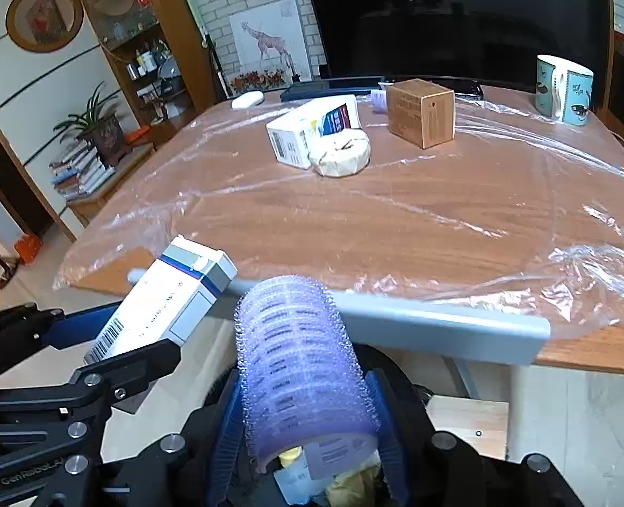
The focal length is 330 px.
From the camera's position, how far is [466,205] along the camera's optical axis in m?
0.242

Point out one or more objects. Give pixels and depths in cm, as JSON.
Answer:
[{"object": "purple hair roller", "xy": [305, 369], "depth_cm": 9.5}]

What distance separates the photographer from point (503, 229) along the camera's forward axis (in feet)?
0.710

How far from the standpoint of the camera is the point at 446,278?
0.198 meters

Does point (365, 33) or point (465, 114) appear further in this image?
point (365, 33)

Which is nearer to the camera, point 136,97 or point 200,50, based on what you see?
point 200,50

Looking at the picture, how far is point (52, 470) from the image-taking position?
63mm

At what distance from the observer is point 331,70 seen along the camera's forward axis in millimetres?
1288

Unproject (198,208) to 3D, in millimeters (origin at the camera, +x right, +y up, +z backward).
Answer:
(-114, 48, -321)

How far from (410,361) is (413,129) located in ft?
2.613

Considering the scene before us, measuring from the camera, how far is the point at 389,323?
0.172 metres

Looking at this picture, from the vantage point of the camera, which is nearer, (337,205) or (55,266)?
(337,205)

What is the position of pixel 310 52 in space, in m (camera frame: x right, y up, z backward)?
(-0.002, 1.107, -1.580)

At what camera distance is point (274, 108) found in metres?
0.482

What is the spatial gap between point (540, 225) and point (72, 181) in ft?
5.997

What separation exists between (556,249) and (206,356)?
116.2cm

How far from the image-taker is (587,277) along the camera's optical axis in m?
0.169

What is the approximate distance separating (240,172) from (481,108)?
0.319 metres
